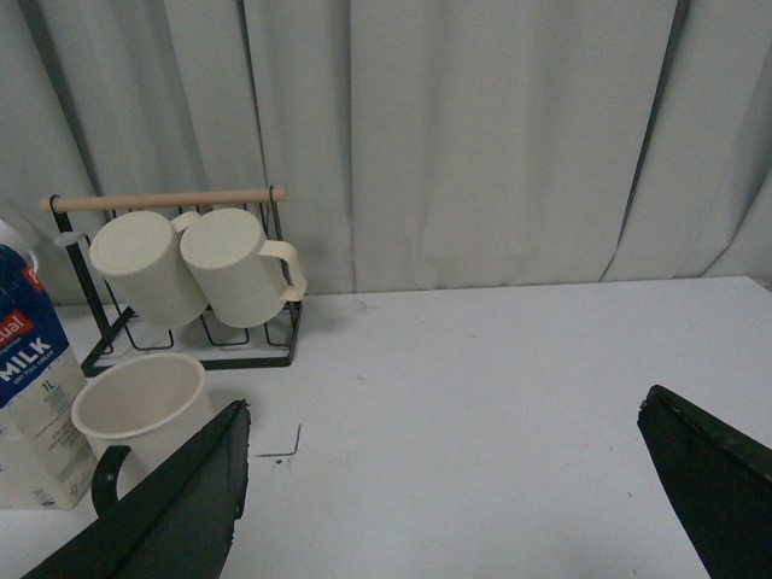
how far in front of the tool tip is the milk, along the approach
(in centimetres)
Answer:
18.0 centimeters
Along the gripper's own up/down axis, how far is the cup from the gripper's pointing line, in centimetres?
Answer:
22.5 centimeters down
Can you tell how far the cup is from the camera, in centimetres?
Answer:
41.4 centimeters
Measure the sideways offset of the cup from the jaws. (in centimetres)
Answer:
22.1 centimeters left
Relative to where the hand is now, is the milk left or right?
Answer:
left
